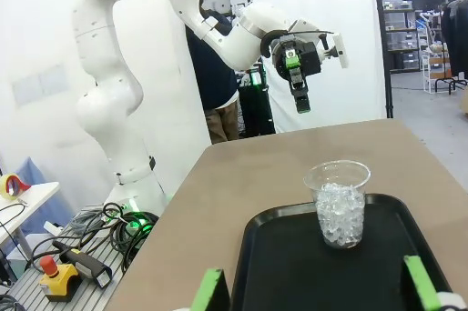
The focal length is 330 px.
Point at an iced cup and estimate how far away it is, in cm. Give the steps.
Location: (339, 205)
Endpoints: (314, 200), (365, 207)
Apparent span = sqrt((365 - 314)^2 + (207 - 200)^2) = 51 px
Physical span ≈ 7.0 cm
Distance from the camera = focal length * physical span / apparent span = 330 * 7.0 / 51 = 45.3 cm
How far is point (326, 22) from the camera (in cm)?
218.1
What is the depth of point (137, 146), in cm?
80.6
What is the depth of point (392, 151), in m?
0.695
